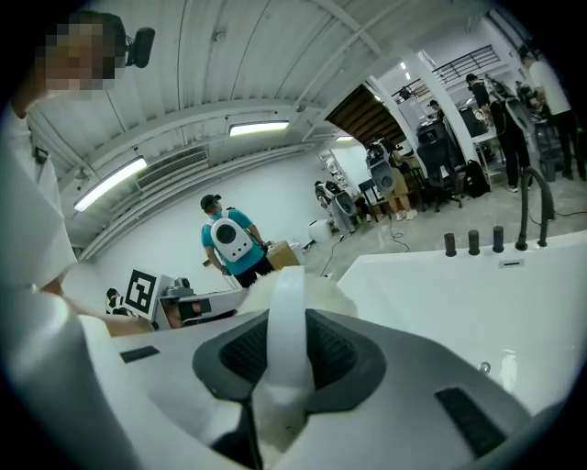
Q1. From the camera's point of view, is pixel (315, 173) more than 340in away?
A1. no

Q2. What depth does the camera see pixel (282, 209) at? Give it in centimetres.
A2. It's 310.7cm away.

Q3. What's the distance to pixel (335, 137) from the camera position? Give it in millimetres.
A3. I'd estimate 3518mm.

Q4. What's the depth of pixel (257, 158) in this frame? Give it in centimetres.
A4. 260.2cm.

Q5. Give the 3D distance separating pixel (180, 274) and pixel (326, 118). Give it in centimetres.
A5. Straight line: 450.5cm.

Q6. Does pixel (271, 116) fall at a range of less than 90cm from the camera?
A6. no

